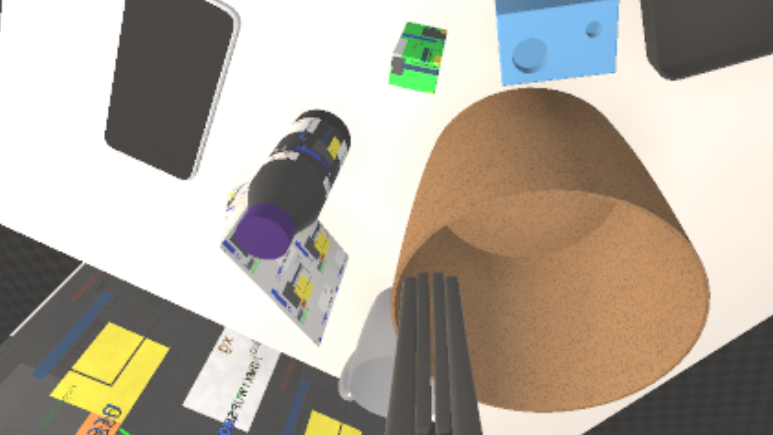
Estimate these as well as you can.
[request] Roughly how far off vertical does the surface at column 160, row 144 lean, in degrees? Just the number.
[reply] 90
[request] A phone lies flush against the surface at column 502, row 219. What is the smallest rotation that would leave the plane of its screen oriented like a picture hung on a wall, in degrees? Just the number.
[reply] 90
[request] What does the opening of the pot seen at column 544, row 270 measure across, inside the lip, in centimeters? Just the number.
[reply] 15.9
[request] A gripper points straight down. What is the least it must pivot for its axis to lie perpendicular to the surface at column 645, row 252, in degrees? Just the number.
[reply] 87
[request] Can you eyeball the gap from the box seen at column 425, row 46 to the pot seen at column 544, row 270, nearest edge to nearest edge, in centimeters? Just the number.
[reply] 3.4
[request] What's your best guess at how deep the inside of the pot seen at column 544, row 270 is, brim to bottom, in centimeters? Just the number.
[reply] 14.0
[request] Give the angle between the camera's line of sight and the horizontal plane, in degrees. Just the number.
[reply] 53
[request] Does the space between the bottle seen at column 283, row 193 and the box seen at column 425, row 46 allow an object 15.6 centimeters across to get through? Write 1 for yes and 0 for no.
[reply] 0
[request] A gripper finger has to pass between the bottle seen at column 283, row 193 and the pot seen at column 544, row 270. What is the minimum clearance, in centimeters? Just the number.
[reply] 5.4
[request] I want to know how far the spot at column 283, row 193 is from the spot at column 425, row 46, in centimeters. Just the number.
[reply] 11.7
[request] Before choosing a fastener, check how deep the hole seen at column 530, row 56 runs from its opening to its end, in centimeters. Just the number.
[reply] 0.9
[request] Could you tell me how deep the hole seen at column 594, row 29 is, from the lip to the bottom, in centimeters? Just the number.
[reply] 0.9
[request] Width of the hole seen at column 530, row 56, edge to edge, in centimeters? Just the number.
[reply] 1.9
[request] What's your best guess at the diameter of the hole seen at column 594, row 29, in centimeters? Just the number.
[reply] 0.8
